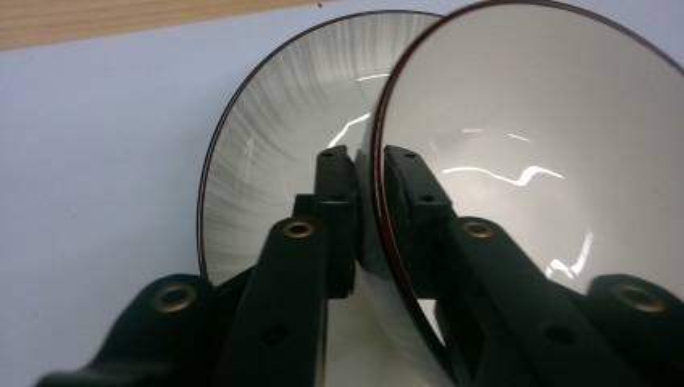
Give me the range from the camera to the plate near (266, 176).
12.7 centimeters

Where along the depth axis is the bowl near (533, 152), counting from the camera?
15.5 centimeters

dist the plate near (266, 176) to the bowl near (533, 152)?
11.7 centimeters

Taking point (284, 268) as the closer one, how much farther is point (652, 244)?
7.1 centimeters

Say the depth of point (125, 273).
11.7 centimeters

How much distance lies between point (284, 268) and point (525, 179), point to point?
13.4 centimeters

